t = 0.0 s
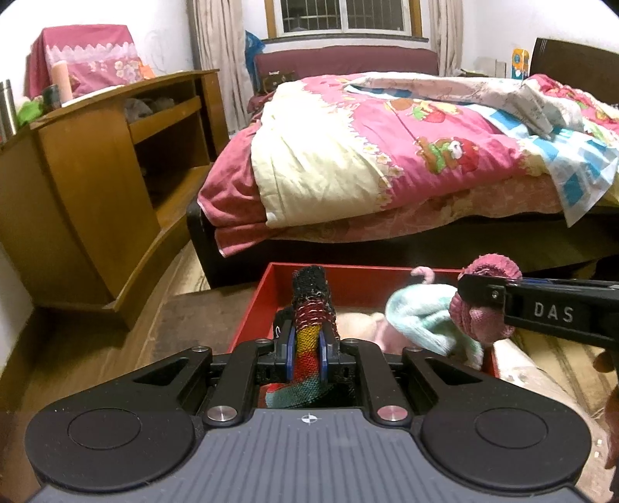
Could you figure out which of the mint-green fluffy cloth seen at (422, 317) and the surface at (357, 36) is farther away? surface at (357, 36)
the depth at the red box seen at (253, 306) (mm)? 345
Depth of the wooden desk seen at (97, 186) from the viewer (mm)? 565
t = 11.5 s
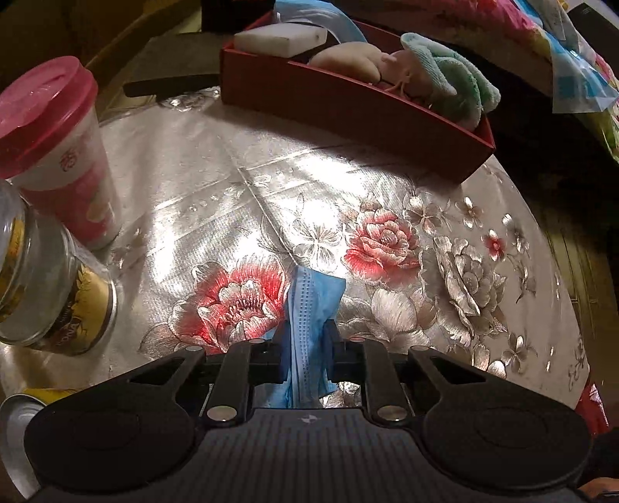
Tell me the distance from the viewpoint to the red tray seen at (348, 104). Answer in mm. 239
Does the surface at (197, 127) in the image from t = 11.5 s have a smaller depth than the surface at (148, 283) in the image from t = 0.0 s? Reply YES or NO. YES
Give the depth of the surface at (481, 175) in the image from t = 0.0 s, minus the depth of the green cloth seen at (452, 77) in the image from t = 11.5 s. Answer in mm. 167
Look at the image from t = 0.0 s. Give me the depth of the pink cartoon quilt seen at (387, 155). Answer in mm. 386
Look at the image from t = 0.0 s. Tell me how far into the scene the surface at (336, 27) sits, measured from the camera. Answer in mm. 2151
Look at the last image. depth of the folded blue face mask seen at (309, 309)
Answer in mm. 145
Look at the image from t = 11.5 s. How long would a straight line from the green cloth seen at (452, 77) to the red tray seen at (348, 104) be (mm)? 113
